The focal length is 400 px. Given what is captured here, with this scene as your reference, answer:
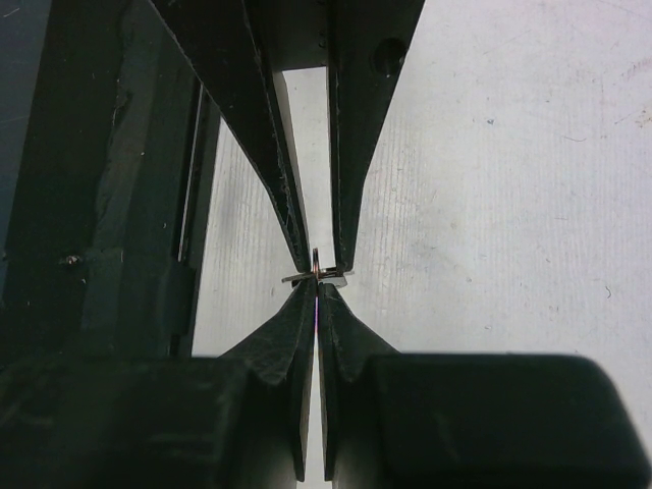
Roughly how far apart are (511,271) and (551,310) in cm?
4.1

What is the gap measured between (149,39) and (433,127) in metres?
0.252

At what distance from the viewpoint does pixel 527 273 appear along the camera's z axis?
1.015 ft

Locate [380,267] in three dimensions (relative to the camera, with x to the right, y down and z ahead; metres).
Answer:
(0.044, 0.019, 0.311)

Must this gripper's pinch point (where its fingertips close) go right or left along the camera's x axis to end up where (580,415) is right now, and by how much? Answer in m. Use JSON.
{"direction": "right", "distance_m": 0.023}

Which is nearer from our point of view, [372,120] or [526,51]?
[372,120]

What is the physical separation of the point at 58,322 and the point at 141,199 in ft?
0.370

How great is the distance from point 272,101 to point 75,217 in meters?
0.279

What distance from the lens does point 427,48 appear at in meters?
0.338

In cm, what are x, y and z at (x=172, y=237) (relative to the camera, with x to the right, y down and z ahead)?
(-12.0, -0.4, 31.7)

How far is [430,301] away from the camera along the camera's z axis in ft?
1.006

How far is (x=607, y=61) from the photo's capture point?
0.335 meters

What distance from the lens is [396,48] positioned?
0.096 metres

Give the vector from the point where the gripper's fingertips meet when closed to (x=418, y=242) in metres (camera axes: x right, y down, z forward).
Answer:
(0.077, -0.019, 0.164)

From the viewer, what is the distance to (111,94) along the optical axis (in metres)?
0.332

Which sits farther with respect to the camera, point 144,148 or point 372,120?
point 144,148

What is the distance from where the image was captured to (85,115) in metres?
0.329

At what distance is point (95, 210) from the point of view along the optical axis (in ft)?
1.040

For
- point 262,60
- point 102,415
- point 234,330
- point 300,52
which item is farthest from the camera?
point 234,330

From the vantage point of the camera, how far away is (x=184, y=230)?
319mm

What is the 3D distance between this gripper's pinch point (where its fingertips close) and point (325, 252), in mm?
164

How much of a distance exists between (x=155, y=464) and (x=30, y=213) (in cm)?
36.6

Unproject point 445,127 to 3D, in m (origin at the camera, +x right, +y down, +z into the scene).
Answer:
(0.100, -0.094, 0.327)

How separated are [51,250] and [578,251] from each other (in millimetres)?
414

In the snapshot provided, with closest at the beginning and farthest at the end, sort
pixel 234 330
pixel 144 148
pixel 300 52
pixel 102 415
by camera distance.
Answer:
pixel 102 415 → pixel 300 52 → pixel 234 330 → pixel 144 148

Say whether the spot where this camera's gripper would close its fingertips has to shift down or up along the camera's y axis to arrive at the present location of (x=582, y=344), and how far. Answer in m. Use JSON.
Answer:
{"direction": "down", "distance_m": 0.058}

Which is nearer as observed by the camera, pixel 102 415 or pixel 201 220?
pixel 102 415
